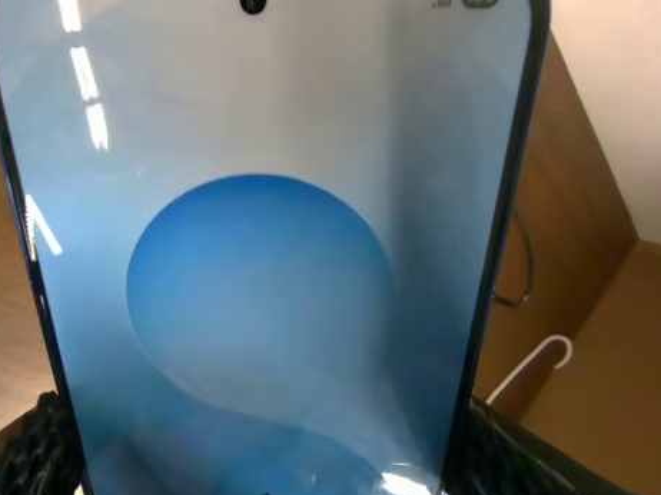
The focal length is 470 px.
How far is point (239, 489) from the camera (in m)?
0.093
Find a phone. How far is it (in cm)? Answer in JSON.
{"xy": [261, 148], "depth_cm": 6.8}
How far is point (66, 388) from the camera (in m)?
0.085
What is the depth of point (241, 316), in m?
0.079
